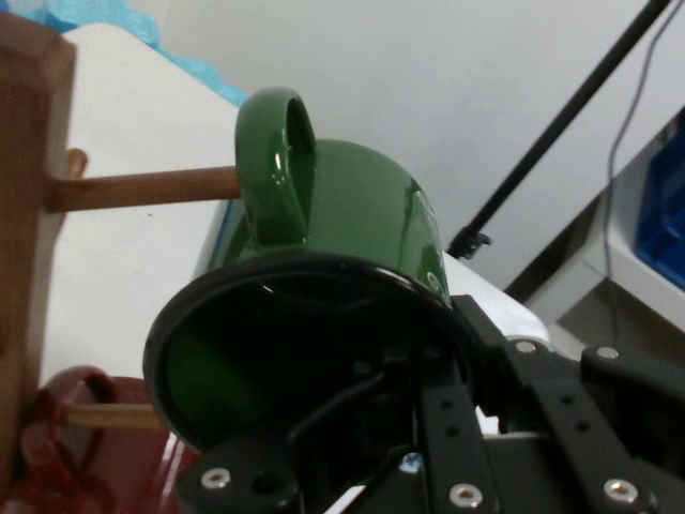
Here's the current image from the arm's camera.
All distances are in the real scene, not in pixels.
How much is the distance from the point at (518, 194) to the point at (289, 240)? A rough figure will do. Answer: 36 inches
Which lies at the greater depth: the point at (56, 361) or the point at (39, 276)? Answer: The point at (56, 361)
Judging by depth only, is the point at (289, 240) nearer to the viewer than the point at (624, 280)? Return a boolean. Answer: True
depth from camera for the point at (84, 262)
A rough figure will do. Answer: 20 inches
Find the distance between the point at (273, 221) and the camera. A rough figure will do. Answer: 6 inches
From the camera, how far is the point at (518, 194)? A rough figure will do. Answer: 40 inches
